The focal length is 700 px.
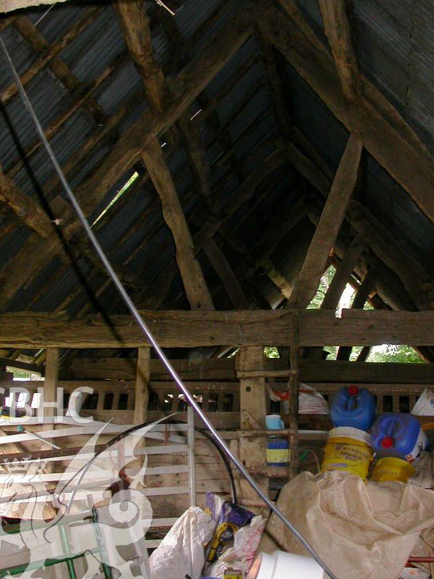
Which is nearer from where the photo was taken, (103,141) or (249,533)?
(249,533)

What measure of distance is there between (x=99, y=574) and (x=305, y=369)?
15.4 ft

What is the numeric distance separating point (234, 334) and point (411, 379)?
2.61 meters

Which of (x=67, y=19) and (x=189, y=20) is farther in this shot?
(x=189, y=20)

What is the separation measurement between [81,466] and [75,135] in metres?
3.35

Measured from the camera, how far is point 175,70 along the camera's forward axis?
663 cm

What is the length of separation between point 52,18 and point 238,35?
86.6 inches

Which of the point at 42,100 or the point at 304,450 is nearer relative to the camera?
the point at 42,100

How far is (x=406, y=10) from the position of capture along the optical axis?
4.76m

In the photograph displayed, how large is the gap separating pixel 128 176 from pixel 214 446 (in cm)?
282

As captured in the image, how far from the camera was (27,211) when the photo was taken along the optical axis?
553 cm

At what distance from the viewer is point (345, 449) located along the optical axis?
19.4 feet

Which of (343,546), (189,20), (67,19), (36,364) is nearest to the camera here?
(343,546)

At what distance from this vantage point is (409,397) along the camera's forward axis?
712 centimetres

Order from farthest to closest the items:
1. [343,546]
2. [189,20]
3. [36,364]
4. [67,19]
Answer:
[36,364]
[189,20]
[67,19]
[343,546]

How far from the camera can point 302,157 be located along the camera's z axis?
955 cm

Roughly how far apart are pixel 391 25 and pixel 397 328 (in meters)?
2.56

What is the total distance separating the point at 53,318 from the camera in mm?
6830

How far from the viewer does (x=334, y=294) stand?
822 cm

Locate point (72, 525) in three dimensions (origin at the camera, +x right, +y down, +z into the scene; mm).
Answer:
(-815, 1338, 3966)

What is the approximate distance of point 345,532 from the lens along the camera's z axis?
11.9ft

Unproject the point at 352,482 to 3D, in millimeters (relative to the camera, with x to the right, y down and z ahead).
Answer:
(746, 1065, 3807)

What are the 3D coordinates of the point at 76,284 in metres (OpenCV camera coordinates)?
(-1.55, -0.06, 7.76)
